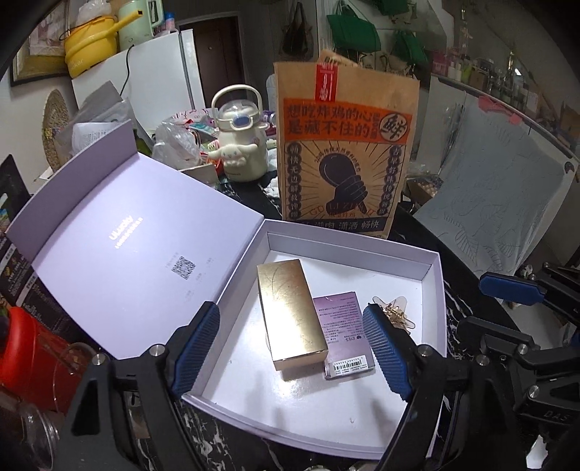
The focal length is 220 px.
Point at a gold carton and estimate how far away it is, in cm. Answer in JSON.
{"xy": [297, 341], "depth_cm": 16.2}
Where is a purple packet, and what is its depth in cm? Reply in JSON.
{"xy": [339, 311], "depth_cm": 22.4}
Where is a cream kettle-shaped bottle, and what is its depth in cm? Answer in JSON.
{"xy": [242, 151], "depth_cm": 36.1}
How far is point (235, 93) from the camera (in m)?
0.329
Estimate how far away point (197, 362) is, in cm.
7.8
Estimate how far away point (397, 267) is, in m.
0.256
